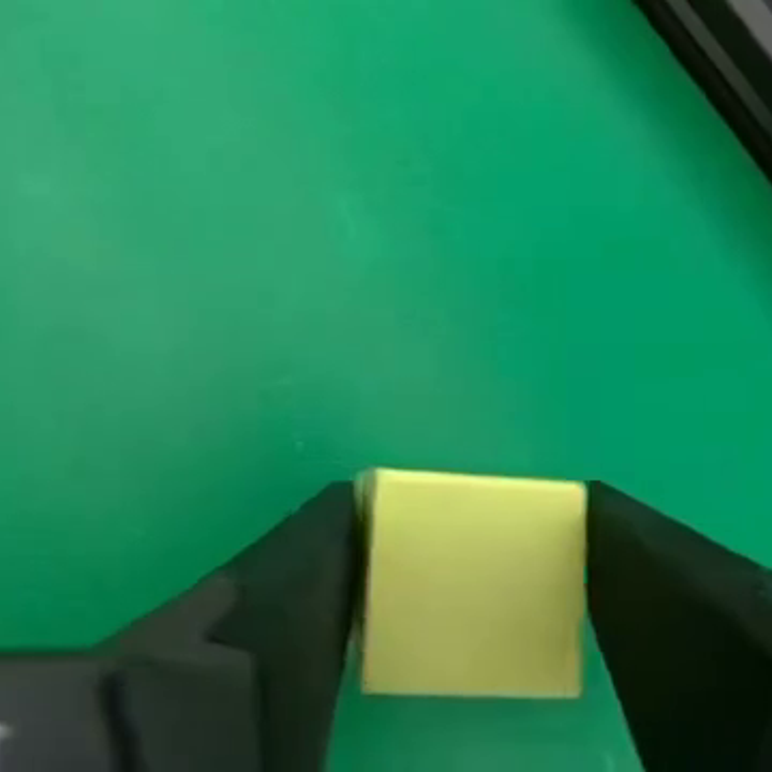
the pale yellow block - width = 3.0 cm
